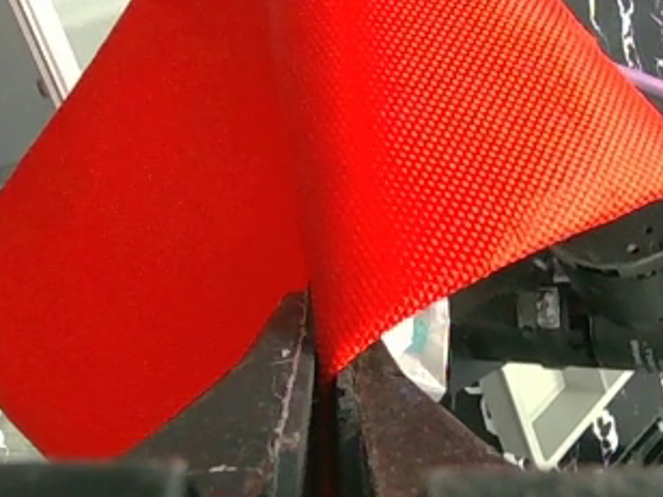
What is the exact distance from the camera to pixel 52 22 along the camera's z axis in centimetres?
25.6

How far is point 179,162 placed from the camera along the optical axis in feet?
0.527

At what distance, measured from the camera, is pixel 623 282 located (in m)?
0.273

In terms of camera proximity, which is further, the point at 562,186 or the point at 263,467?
the point at 562,186

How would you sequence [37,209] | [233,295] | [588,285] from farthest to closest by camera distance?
[588,285], [37,209], [233,295]

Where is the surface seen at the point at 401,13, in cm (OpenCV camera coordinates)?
(1.1, -3.5, 12.5)

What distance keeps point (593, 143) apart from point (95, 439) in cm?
11.3

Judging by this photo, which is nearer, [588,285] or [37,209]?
[37,209]

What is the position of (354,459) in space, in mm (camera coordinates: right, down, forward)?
(2, 20, 82)

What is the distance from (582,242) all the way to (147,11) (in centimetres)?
16.0

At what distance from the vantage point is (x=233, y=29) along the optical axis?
0.154 metres

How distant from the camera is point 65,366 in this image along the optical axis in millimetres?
175

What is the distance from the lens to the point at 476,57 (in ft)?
0.401

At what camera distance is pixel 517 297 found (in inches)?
13.70

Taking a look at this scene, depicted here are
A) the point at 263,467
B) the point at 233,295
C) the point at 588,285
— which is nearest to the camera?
the point at 263,467

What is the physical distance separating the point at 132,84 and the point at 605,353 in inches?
9.37

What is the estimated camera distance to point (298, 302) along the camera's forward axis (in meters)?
0.141

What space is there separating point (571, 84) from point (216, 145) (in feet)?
0.219

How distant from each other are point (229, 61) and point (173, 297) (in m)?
0.046

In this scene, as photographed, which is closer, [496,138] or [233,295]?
[496,138]

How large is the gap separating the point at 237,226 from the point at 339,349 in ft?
0.158

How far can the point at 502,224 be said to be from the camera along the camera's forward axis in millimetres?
115

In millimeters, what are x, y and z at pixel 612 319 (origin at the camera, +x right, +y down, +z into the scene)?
(101, 25, 303)
